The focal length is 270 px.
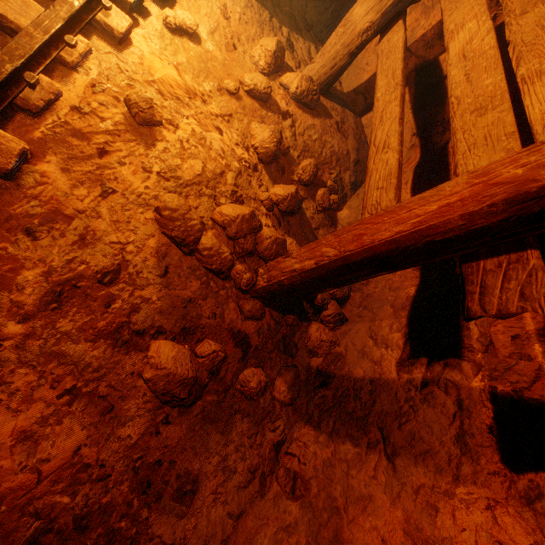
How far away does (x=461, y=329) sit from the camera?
5.06 ft

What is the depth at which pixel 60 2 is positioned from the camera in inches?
61.2

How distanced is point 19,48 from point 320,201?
229 centimetres

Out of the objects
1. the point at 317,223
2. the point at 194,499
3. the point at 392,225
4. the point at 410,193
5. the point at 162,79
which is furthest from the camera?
the point at 317,223

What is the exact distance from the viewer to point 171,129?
6.23ft

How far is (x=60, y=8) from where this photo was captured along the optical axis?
5.07 feet

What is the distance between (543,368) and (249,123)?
8.53ft

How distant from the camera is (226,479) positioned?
5.18 ft

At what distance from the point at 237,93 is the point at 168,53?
599mm

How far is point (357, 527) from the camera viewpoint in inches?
50.6

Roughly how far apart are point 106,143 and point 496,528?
2598 mm

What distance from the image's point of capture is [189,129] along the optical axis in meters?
2.01

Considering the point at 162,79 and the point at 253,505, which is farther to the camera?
the point at 162,79

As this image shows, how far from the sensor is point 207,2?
8.34 ft

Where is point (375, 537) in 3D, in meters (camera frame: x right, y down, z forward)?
(0.46, 1.19, 1.22)

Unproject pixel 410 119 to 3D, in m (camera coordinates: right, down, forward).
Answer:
(1.43, -1.58, 2.82)

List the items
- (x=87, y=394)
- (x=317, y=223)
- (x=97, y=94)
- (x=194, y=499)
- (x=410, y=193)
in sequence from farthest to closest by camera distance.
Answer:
(x=317, y=223), (x=410, y=193), (x=97, y=94), (x=194, y=499), (x=87, y=394)

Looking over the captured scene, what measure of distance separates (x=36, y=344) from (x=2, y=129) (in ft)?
3.69

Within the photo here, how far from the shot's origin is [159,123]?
182 centimetres

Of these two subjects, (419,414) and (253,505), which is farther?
(253,505)

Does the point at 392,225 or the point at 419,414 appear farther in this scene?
the point at 419,414

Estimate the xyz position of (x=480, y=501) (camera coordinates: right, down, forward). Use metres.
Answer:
(0.85, 0.93, 1.11)

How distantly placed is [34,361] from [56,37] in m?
1.80
